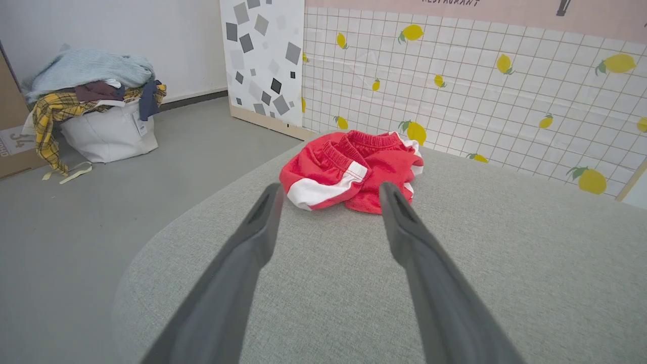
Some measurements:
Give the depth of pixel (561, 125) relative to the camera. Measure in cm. Close to 74.2 centimeters.
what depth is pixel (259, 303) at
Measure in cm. Around 21.8 centimeters.
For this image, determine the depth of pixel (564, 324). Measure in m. 0.201 meters, roughly.
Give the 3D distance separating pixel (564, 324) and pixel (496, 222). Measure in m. Estimated: 0.125 meters.
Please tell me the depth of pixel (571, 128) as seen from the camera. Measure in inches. Depth: 28.8 inches.
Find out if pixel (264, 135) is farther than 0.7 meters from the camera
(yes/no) Yes
